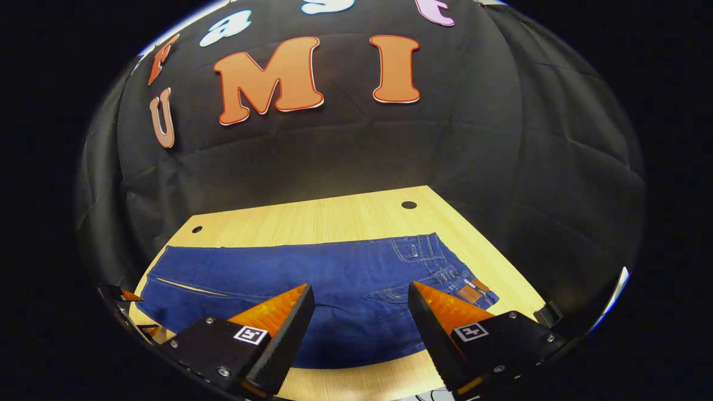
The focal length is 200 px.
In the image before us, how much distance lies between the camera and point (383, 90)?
48.9 cm

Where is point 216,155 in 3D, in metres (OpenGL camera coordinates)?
(-0.483, 0.178, -0.521)

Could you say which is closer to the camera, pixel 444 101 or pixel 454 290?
pixel 454 290

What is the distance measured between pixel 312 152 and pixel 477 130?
0.581 meters

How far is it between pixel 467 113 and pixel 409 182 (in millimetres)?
375

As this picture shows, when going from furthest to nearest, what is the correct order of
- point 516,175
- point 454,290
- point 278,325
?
point 516,175, point 454,290, point 278,325

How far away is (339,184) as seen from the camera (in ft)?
2.211

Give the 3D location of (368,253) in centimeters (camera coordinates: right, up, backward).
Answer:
(2.9, -14.1, -43.9)

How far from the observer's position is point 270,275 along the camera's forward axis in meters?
0.378

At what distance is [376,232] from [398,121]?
15.47 inches

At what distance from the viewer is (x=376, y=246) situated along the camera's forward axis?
460mm

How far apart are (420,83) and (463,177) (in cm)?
42.1

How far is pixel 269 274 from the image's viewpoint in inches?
14.95

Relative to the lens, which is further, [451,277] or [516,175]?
[516,175]

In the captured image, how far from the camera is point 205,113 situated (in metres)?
0.425

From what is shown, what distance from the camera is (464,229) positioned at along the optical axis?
49.0cm

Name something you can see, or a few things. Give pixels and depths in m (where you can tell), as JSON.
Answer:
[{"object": "black clip", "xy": [549, 311]}, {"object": "table", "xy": [330, 221], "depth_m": 0.584}, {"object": "jeans", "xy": [342, 276], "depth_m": 0.373}]

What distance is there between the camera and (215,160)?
52.9 centimetres
